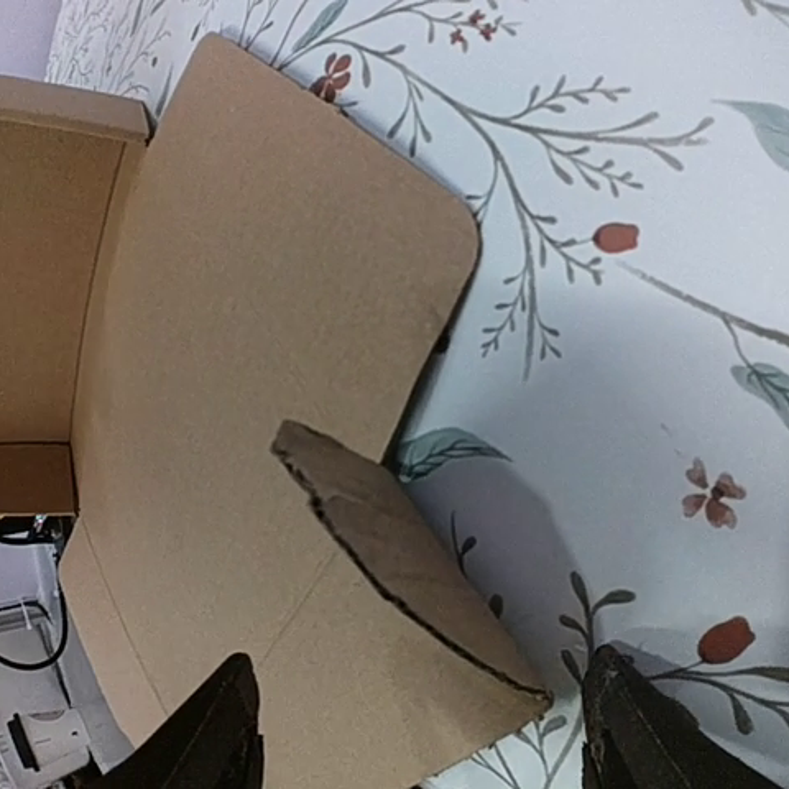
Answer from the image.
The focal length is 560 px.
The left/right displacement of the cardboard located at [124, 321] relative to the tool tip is 0.135 metres left.
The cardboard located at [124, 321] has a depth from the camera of 0.237 metres.
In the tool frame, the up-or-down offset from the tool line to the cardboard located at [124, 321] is 0.017 metres up.
